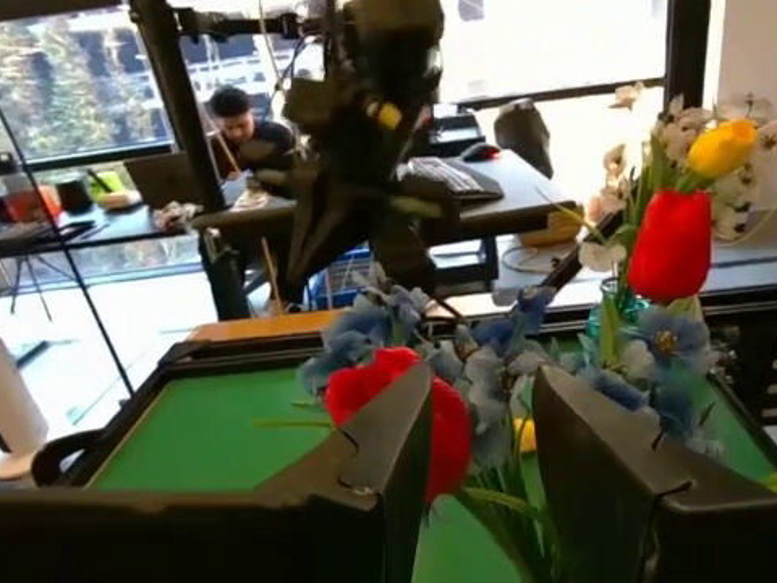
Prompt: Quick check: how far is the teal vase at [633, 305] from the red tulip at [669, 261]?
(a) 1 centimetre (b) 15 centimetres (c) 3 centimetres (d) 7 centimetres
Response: c

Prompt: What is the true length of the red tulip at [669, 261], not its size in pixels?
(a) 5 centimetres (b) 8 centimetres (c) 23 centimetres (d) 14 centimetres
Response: a

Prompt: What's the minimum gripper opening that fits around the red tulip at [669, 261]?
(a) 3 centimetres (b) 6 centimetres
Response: a

